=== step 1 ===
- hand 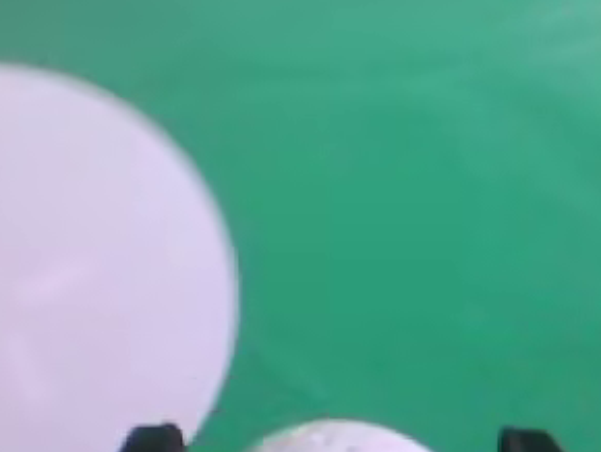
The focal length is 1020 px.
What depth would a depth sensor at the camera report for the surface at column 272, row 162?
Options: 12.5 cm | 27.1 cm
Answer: 27.1 cm
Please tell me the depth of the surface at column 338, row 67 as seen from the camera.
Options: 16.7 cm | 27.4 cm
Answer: 27.4 cm
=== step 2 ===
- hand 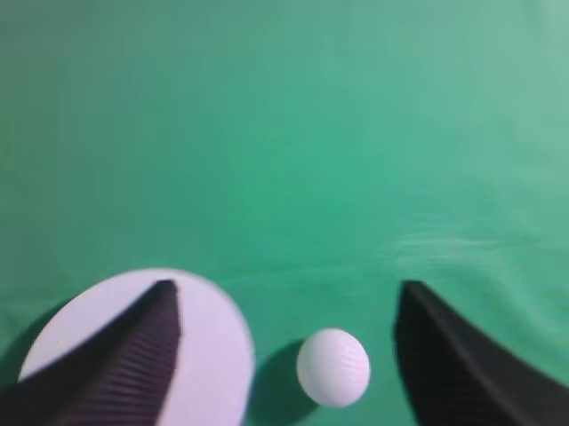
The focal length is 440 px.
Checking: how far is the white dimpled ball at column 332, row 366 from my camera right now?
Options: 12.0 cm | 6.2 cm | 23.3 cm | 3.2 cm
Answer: 23.3 cm
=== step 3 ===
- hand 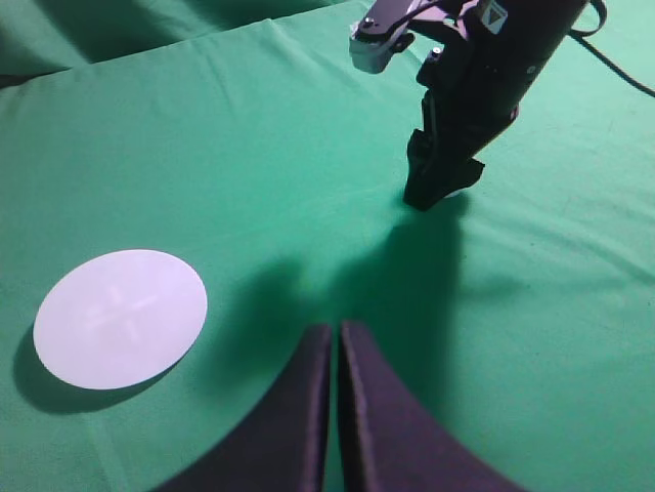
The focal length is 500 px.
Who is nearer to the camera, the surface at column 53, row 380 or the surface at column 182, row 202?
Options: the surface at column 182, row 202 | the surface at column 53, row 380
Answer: the surface at column 53, row 380
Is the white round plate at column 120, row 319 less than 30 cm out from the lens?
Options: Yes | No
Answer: No
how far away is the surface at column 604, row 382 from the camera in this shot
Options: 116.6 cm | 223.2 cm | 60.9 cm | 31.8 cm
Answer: 31.8 cm
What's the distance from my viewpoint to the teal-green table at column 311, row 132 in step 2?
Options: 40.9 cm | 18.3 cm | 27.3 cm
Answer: 27.3 cm
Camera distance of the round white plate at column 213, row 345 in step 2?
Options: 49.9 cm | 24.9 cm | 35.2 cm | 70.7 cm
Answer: 24.9 cm
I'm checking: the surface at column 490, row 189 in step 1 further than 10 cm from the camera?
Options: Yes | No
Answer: Yes
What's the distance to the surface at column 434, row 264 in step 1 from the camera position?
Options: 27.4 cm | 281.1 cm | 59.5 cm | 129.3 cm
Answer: 27.4 cm
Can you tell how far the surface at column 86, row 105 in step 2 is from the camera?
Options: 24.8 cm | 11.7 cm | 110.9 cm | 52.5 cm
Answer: 24.8 cm
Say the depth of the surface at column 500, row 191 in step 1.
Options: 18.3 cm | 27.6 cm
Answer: 27.6 cm
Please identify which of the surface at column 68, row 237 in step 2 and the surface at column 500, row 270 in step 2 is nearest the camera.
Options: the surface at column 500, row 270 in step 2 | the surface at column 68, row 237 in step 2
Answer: the surface at column 68, row 237 in step 2
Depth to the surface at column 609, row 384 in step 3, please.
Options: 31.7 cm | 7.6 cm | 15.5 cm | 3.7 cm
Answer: 31.7 cm
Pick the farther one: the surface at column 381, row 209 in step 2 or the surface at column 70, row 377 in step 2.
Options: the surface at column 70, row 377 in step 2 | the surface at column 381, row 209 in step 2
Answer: the surface at column 381, row 209 in step 2
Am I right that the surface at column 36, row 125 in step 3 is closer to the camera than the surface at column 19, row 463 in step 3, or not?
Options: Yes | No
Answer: No
